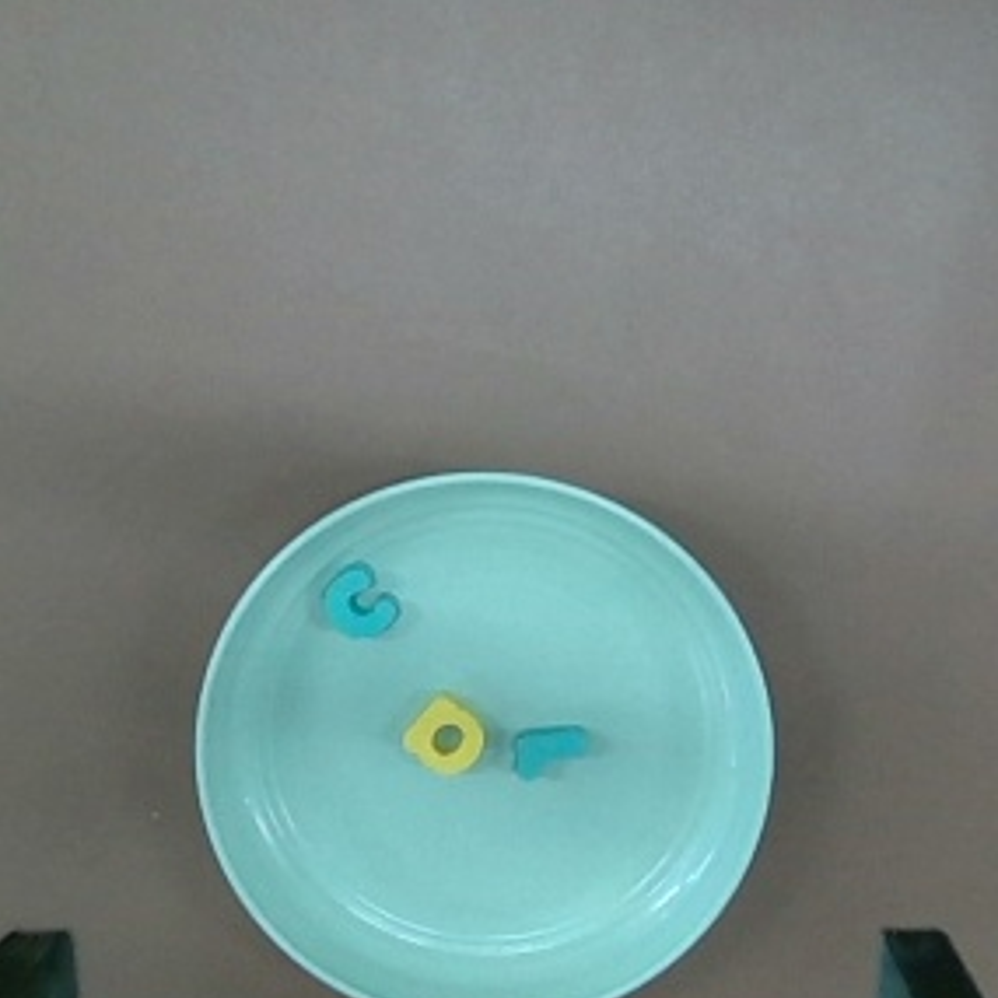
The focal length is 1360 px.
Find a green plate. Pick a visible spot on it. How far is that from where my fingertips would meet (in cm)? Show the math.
Where the fingertips would meet: at (482, 959), depth: about 16.4 cm
Green plate: at (460, 901), depth: about 49.3 cm
Forward = object depth - fingertip depth = 49.3 - 16.4 = 32.9 cm
Right of the fingertips: about -2.9 cm
Down from the fingertips: about 10.4 cm
Total distance = sqrt(forward^2 + right^2 + down^2) = sqrt(32.9^2 + (-2.9)^2 + 10.4^2) = 34.6 cm
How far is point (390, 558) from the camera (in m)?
0.479
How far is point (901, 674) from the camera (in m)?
0.493
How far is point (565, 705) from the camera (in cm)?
48.7
